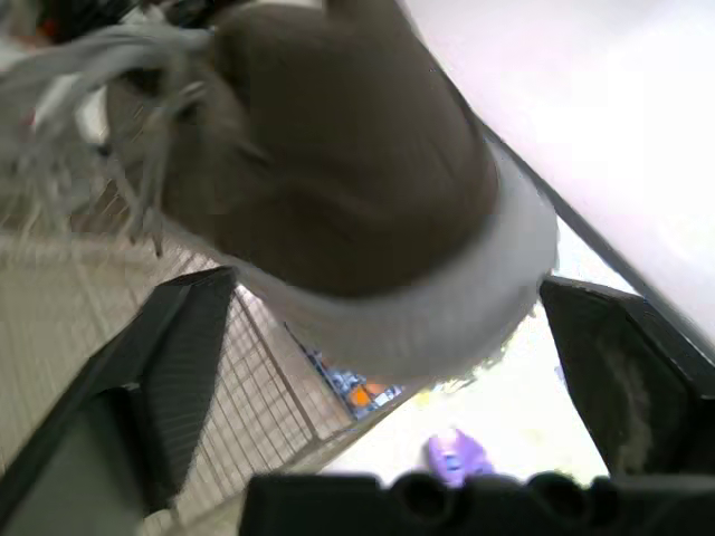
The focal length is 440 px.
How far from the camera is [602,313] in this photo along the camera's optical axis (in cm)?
8.1

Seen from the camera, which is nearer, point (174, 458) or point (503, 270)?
point (174, 458)

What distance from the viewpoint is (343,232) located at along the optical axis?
0.333ft

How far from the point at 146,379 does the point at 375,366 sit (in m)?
0.061

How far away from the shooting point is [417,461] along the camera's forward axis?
0.618 m

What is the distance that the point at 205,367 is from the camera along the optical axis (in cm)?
8.3

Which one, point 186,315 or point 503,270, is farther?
point 503,270

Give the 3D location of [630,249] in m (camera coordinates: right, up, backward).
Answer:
(0.472, 0.031, -0.755)

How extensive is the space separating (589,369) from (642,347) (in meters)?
0.016

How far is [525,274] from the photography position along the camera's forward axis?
113 mm

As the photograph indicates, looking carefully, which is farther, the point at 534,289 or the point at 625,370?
the point at 534,289

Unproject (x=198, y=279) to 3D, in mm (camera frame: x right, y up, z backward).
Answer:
(-31, -2, -85)

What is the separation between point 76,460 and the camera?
0.179 ft

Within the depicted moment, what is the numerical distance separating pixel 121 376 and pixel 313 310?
0.053 metres

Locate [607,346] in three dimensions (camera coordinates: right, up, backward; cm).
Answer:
(4.5, -1.5, -7.9)

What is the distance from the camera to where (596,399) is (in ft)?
0.268

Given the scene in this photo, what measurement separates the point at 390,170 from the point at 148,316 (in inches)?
2.29

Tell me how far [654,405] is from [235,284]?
8.1cm

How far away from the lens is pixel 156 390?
65 mm

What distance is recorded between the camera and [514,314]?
0.110 m

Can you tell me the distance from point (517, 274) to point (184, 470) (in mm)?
86
